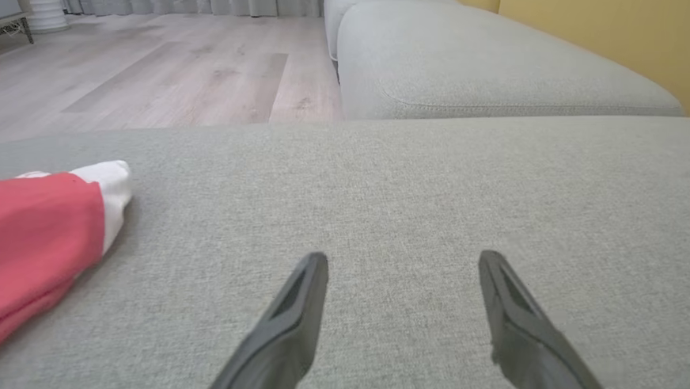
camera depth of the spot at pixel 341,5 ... 170.3 centimetres
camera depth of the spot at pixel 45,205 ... 19.5 centimetres
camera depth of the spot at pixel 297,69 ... 201.4 centimetres
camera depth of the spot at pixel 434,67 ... 65.6 centimetres
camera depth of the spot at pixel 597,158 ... 29.2 centimetres
